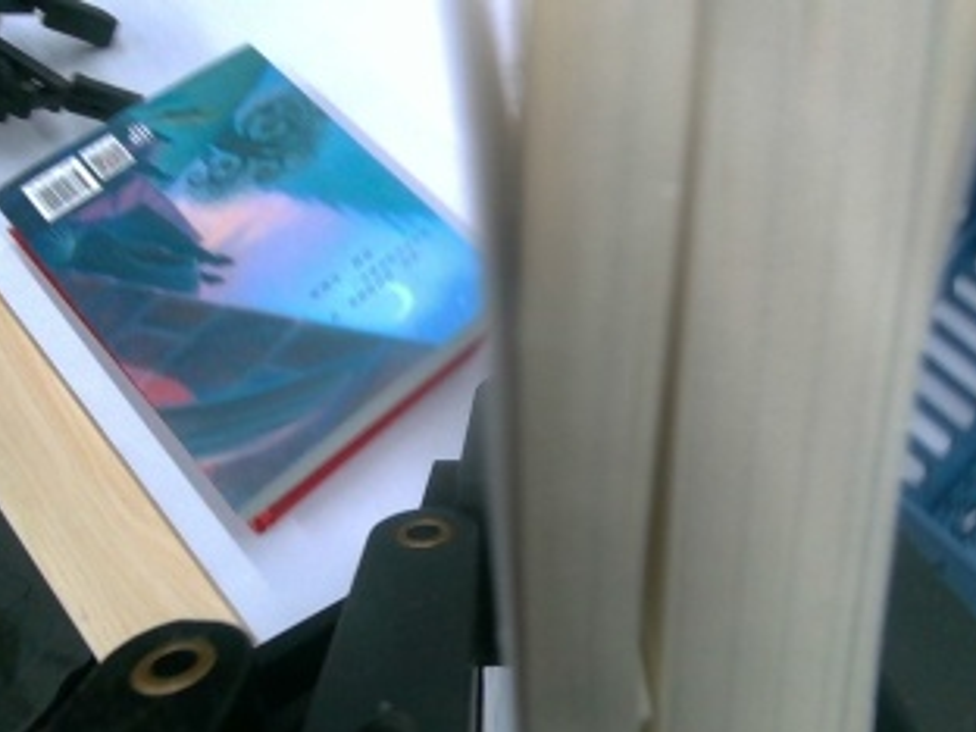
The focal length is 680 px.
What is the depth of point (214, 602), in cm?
33.4
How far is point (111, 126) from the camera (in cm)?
38.4
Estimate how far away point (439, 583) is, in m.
0.071
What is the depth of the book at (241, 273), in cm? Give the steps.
Actual size ≈ 17.2 cm
Edge pixels: (119, 368), (386, 161)
Size in the image = √((386 − 119)² + (368 − 161)²) = 338 px
Depth = focal length × actual size ÷ size in the image = 680 × 17.2 ÷ 338 = 34.6 cm
